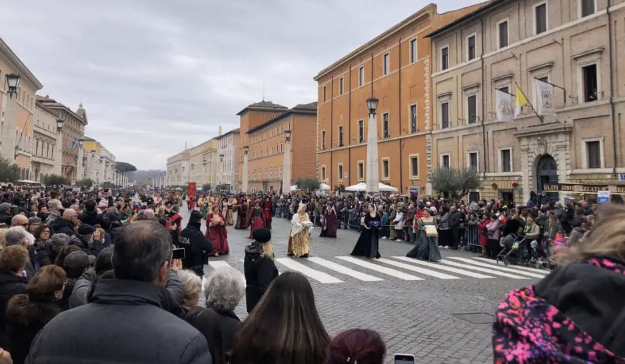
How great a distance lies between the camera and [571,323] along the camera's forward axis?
147 cm

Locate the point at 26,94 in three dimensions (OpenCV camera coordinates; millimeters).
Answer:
(-38740, -11861, 55474)

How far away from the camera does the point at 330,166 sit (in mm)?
54128

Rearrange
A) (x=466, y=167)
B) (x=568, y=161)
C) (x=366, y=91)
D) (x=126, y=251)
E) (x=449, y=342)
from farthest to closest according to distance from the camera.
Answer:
(x=366, y=91) → (x=466, y=167) → (x=568, y=161) → (x=449, y=342) → (x=126, y=251)

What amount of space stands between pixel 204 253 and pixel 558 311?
23.4 feet

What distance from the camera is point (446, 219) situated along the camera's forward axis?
17518 millimetres

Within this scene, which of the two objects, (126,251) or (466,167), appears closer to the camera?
(126,251)

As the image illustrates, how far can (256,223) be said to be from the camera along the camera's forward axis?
1799 centimetres

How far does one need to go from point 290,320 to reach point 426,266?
10969 mm

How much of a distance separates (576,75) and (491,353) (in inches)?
1012

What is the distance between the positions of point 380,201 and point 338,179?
27305mm

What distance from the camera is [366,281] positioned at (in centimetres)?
1017

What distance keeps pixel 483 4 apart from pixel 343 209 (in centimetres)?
2355

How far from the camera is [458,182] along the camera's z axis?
92.3 ft

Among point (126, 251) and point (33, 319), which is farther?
point (33, 319)

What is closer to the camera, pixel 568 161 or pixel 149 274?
pixel 149 274

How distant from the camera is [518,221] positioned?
14.3 m

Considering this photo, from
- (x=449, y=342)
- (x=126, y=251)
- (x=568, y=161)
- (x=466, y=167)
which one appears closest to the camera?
(x=126, y=251)

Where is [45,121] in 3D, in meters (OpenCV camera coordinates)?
(-46.57, -10.52, 71.65)

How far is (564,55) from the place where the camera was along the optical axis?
2619 cm

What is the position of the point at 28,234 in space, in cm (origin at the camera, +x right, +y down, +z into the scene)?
(-411, 76, 594)

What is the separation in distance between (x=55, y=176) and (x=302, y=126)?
34.8 metres

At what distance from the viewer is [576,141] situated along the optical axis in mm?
25530
